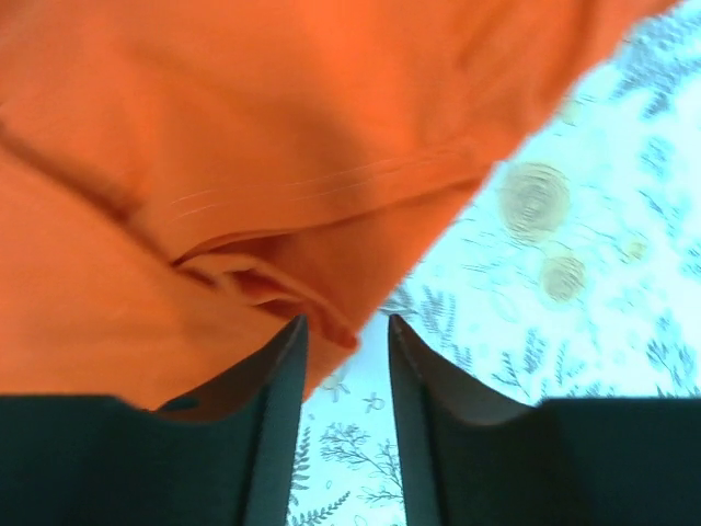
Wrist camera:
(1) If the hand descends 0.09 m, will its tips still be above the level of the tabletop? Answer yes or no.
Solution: no
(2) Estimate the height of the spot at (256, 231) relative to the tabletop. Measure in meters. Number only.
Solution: 0.024
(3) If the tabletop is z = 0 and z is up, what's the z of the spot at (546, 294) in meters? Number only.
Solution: 0.000
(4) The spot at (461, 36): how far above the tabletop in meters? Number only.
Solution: 0.016
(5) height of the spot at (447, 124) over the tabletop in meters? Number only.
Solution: 0.016
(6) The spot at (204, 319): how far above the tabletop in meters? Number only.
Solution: 0.019
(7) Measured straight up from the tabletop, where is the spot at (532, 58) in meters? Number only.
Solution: 0.023
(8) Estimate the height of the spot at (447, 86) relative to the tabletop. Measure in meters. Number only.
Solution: 0.017
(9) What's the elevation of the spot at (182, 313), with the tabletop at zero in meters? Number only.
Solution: 0.018
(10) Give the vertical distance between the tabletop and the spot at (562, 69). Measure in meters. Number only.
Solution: 0.022
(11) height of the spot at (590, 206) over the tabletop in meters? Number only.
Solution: 0.000
